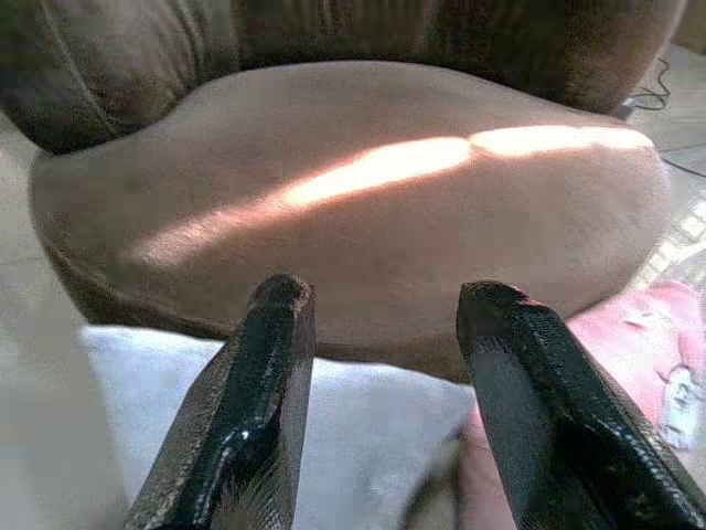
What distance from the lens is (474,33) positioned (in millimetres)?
675

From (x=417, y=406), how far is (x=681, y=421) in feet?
0.802

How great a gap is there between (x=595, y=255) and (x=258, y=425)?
426mm

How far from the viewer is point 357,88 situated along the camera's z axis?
0.559 metres

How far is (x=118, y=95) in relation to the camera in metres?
0.445

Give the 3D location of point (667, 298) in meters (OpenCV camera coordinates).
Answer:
(0.285, 0.032, 0.400)

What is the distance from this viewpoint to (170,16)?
0.511 m

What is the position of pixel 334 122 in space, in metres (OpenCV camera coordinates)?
(-0.018, -0.148, 0.470)

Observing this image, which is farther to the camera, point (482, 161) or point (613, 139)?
point (613, 139)

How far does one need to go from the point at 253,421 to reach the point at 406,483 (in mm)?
252

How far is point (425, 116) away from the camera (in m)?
0.492

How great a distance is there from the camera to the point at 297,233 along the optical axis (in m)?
0.356

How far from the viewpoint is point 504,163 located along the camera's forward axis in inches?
17.25

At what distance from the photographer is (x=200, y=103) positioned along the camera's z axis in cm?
53.3

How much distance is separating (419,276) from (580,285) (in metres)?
0.161

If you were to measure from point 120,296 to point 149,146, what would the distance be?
17.2cm

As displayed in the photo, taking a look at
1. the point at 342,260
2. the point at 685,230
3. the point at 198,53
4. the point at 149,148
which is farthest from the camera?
the point at 685,230

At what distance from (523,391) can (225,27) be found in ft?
2.138

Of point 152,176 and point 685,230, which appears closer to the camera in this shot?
point 152,176

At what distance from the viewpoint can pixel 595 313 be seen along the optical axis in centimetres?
40.0

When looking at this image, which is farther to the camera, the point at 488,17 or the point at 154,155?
the point at 488,17

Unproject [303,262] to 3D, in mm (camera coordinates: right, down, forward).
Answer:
(-37, 0, 347)

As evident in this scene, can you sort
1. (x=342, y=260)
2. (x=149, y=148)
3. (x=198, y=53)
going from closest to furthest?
(x=342, y=260) → (x=149, y=148) → (x=198, y=53)
